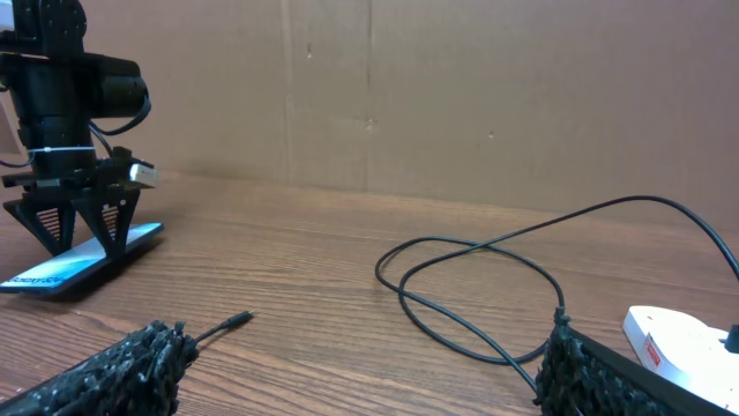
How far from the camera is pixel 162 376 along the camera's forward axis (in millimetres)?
84

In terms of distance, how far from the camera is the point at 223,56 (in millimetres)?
635

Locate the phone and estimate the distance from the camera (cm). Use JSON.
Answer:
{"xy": [81, 265], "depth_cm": 38.6}

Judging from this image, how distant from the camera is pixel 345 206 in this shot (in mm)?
608

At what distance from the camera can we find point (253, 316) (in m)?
0.373

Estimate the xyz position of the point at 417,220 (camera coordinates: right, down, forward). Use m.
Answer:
(0.076, 0.021, 0.562)

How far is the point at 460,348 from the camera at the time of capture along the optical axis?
1.093 ft

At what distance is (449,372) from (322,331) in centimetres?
12.0

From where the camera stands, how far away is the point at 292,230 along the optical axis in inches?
20.87

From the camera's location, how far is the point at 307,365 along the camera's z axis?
12.48 inches

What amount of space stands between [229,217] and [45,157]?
0.235m

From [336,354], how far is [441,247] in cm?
21.9

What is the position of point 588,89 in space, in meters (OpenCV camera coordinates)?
(0.310, -0.163, 0.520)

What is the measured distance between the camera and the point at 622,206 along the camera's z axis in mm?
567

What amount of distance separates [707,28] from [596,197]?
0.244m

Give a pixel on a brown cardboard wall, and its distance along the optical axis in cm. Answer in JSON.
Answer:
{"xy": [462, 93], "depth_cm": 56.4}

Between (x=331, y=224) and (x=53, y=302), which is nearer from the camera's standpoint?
(x=53, y=302)

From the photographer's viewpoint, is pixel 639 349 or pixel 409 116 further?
pixel 409 116

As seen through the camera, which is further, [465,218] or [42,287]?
[465,218]
